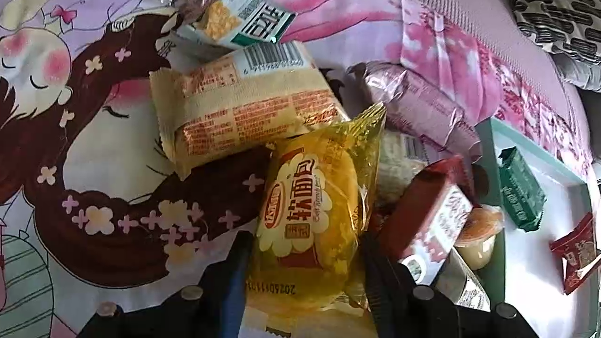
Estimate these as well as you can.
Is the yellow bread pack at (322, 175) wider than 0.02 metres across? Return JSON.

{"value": true}

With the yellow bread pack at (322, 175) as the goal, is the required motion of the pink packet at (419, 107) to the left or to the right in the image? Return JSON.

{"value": "left"}

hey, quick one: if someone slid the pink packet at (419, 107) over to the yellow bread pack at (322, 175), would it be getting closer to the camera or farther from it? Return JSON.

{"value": "closer"}

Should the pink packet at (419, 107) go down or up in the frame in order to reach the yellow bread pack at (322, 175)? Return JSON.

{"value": "down"}

